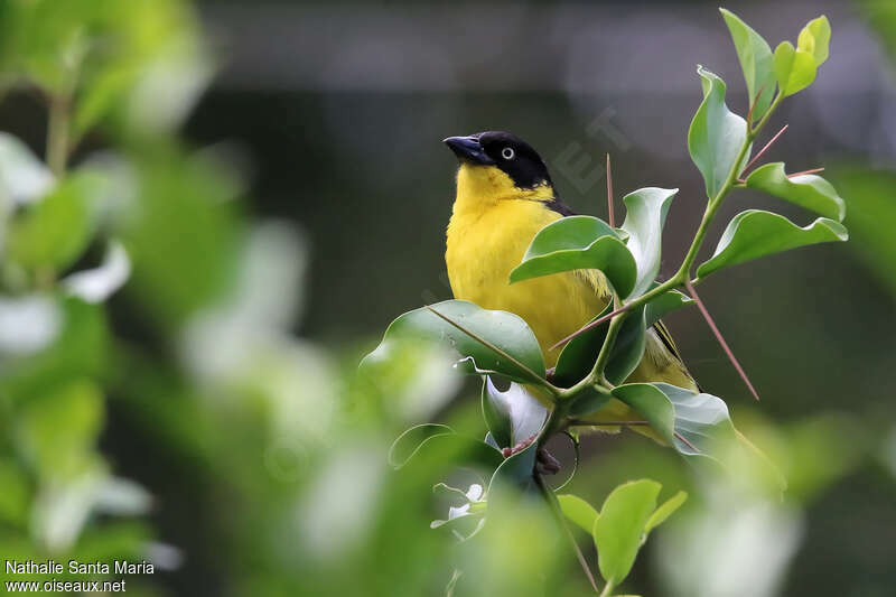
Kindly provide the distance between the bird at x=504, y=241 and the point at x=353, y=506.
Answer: 0.272 m
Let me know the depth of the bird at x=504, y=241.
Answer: 0.522 m
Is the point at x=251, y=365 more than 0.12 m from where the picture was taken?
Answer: yes
